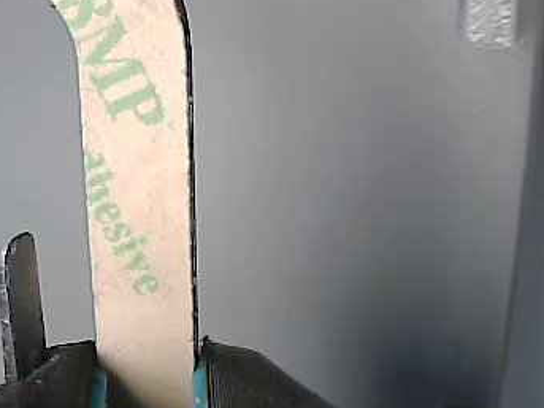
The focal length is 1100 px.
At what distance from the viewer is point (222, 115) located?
165mm

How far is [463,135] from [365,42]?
19 millimetres

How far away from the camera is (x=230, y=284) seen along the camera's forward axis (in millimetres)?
173

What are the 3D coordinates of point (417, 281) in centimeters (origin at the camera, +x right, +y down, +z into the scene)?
(2.2, 1.2, 16.1)

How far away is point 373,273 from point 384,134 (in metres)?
0.022

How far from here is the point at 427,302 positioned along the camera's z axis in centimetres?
16.1

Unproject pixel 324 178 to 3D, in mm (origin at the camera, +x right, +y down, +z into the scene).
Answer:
(8, -4, 162)

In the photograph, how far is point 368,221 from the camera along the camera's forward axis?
0.161 metres

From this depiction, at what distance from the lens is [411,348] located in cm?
16.4

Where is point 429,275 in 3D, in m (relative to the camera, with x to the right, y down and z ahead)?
(0.023, 0.011, 0.160)

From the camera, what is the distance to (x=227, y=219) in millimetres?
170

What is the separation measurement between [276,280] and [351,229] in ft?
0.050

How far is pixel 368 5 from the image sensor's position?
0.496 ft

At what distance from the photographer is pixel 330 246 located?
0.165m

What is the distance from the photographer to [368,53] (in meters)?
0.154

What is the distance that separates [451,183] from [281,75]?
29 millimetres

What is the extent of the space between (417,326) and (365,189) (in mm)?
22

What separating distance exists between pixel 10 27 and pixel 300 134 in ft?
0.170
